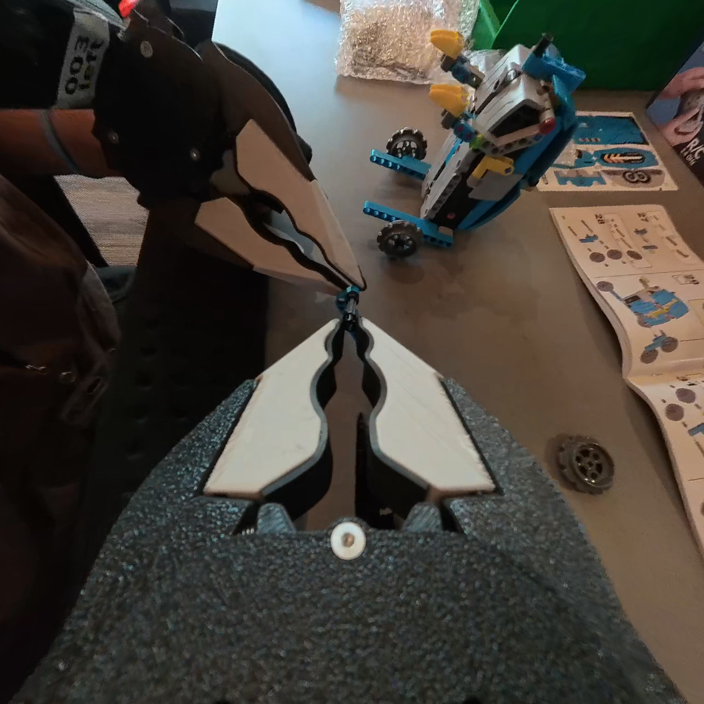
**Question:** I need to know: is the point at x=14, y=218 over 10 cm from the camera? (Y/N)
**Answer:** Y

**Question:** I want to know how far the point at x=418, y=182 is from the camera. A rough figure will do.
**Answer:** 31 cm

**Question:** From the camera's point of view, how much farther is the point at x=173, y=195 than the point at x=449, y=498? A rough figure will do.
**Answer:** 10 cm

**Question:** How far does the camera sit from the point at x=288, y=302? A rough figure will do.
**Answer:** 25 cm

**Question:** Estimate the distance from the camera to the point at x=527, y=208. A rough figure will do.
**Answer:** 31 cm

